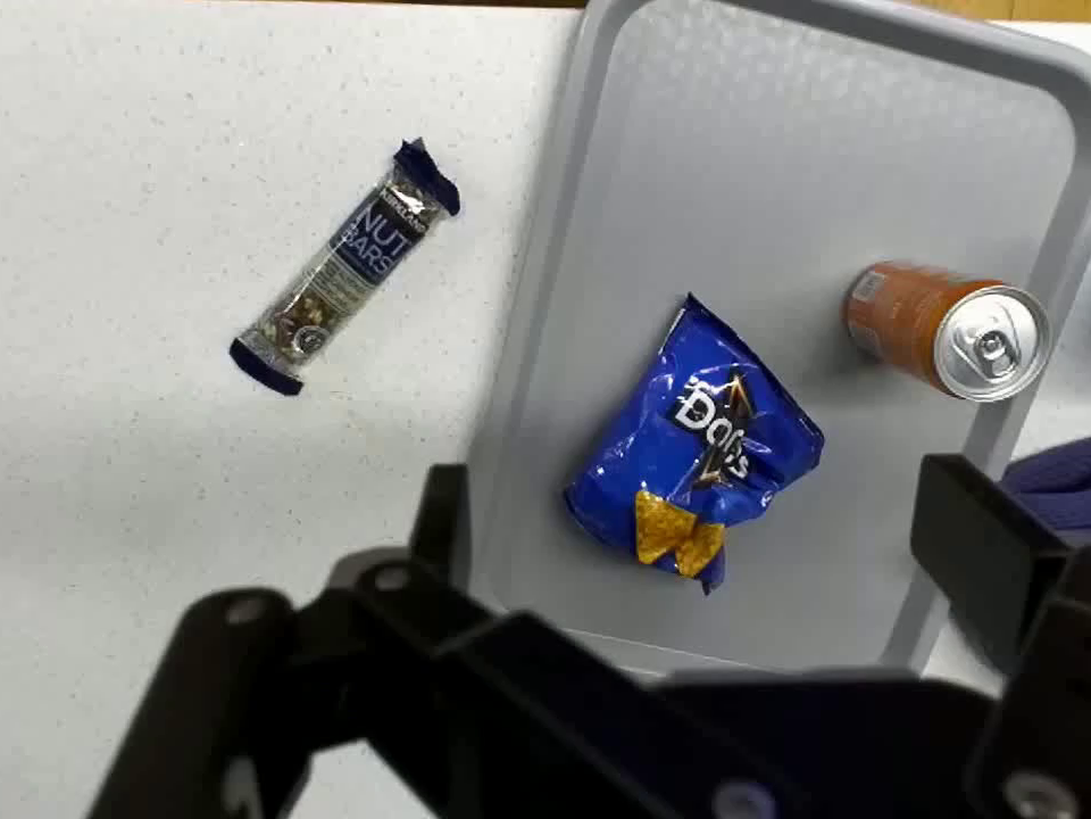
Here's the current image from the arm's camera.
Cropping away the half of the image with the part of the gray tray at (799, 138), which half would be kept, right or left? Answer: left
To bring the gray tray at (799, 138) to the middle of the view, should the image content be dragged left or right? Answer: left
